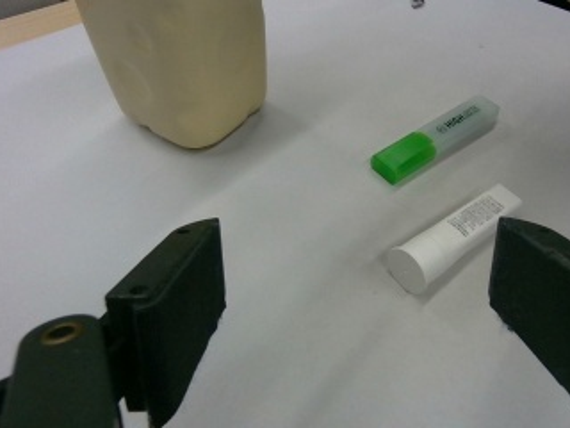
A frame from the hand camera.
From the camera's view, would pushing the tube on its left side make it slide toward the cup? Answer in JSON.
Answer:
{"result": "no"}
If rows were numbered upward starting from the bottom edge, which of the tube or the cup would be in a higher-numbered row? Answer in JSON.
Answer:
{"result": "the cup"}
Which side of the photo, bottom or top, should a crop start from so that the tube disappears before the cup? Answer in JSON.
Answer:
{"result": "bottom"}
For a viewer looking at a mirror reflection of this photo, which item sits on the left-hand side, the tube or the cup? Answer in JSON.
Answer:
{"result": "the tube"}
